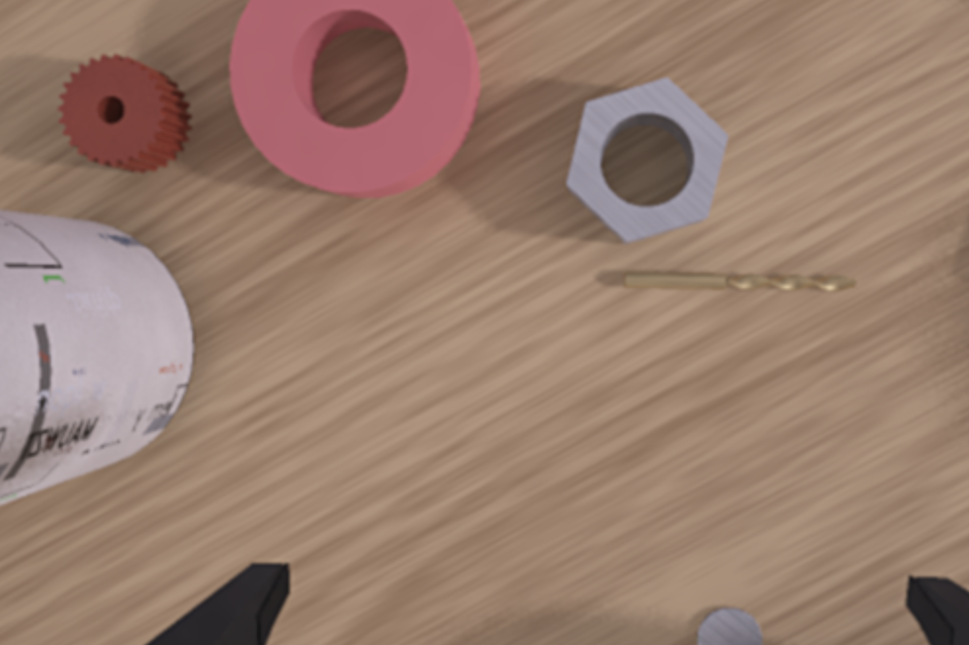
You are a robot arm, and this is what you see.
If I'm the end effector, what's the offset to the drill bit from my fingertips in centimeters? Spell it out.
Right by five centimetres, up by two centimetres, forward by fourteen centimetres.

If I'm the end effector, what's the offset to the coin from my fingertips in centimeters? Spell it out.
Right by five centimetres, down by eight centimetres, forward by twelve centimetres.

If I'm the end effector, what's the offset to the roll of tape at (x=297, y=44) from my fingertips in centimeters? Spell it out.
Left by seven centimetres, up by eight centimetres, forward by fourteen centimetres.

If I'm the end effector, what's the offset to the gear from my fingertips in centimeters? Spell it out.
Left by twelve centimetres, up by six centimetres, forward by fourteen centimetres.

If I'm the end effector, what's the offset to the nut from my fingertips in centimeters? Spell it out.
Right by three centimetres, up by seven centimetres, forward by thirteen centimetres.

If I'm the end effector, what's the offset to the can from my fingertips in centimeters? Spell it out.
Left by twelve centimetres, up by two centimetres, forward by six centimetres.

